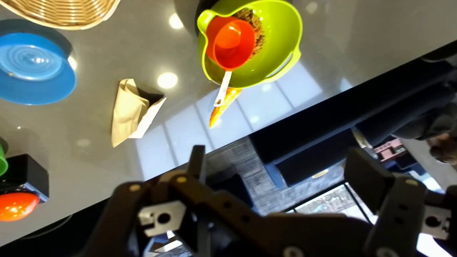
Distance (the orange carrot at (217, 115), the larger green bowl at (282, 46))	0.24 m.
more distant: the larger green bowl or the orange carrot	The orange carrot.
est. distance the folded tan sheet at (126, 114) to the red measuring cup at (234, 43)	0.27 m.
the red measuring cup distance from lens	0.49 m.
